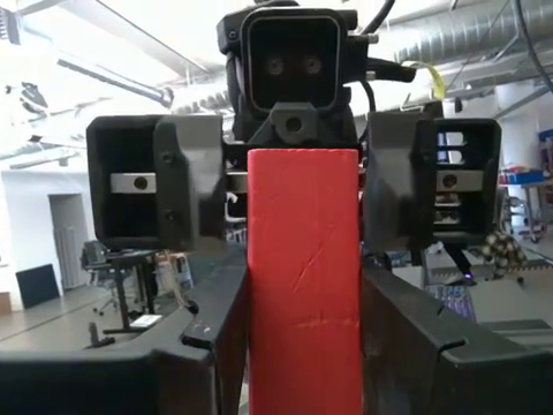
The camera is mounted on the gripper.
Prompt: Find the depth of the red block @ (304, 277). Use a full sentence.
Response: The camera is separated from the red block @ (304, 277) by 9.4 cm.

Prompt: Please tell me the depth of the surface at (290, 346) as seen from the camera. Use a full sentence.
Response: The surface at (290, 346) has a depth from the camera of 9.2 cm.

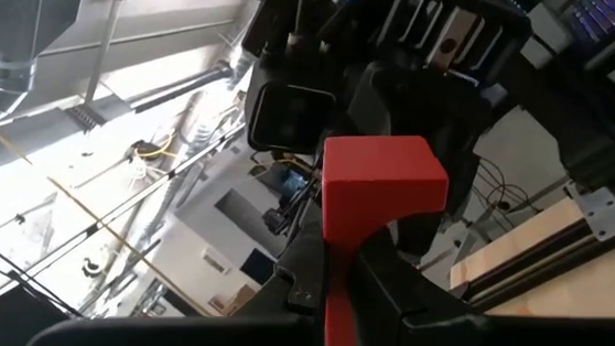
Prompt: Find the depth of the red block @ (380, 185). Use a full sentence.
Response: The camera is separated from the red block @ (380, 185) by 8.9 cm.

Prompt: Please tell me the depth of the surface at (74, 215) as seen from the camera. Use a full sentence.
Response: The surface at (74, 215) has a depth from the camera of 363.2 cm.

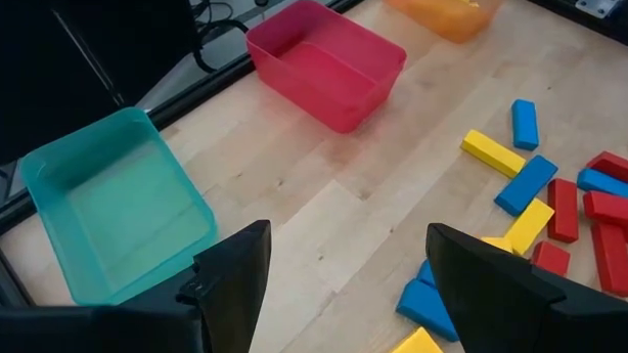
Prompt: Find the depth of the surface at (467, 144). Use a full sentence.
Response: The camera is separated from the surface at (467, 144) by 41.8 cm.

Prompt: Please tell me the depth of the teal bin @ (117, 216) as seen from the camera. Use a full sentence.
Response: The teal bin @ (117, 216) has a depth from the camera of 36.6 cm.

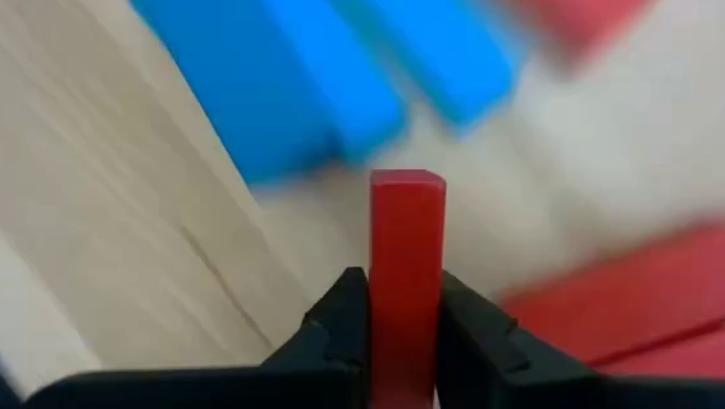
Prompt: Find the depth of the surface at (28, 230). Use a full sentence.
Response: The camera is separated from the surface at (28, 230) by 18.2 cm.

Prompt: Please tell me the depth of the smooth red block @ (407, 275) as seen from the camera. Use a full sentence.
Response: The smooth red block @ (407, 275) has a depth from the camera of 7.9 cm.

